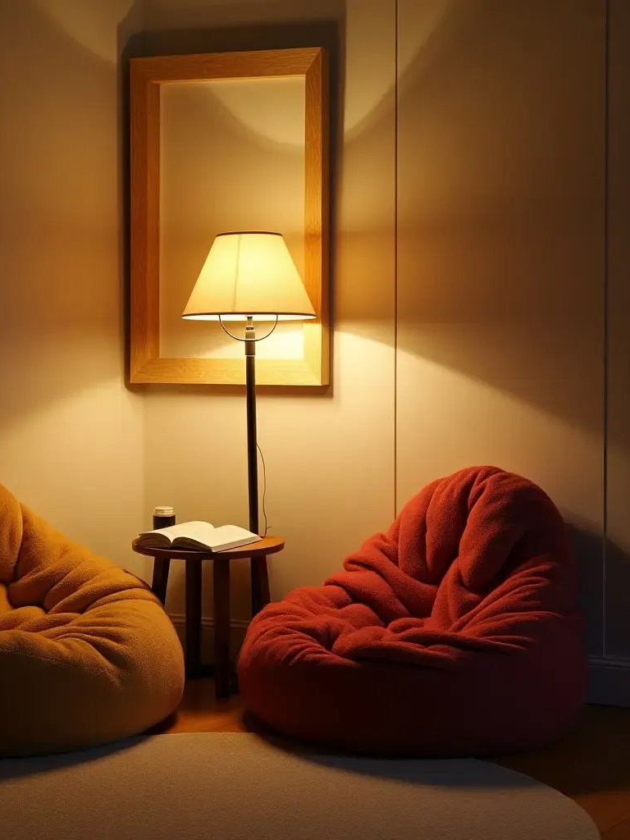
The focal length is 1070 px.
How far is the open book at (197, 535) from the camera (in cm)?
326.6
